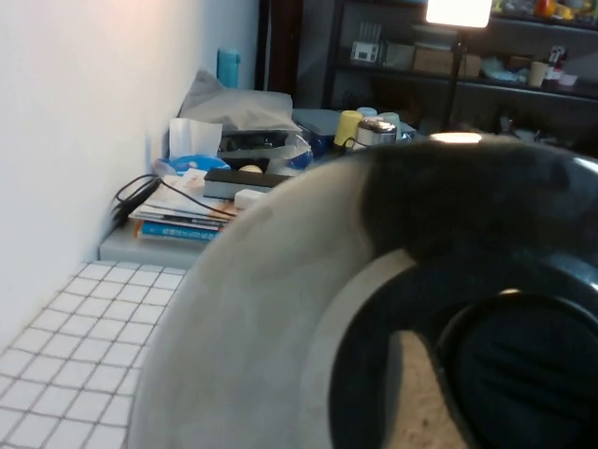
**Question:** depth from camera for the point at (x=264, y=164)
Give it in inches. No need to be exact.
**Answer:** 57 inches

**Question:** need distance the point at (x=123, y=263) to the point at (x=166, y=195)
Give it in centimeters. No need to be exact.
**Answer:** 17 centimeters

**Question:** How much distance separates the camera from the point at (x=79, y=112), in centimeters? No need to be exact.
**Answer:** 90 centimeters

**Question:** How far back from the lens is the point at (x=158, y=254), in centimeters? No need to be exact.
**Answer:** 105 centimeters

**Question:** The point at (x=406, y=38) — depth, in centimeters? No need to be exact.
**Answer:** 323 centimeters

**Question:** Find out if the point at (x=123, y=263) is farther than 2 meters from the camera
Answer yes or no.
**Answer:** no

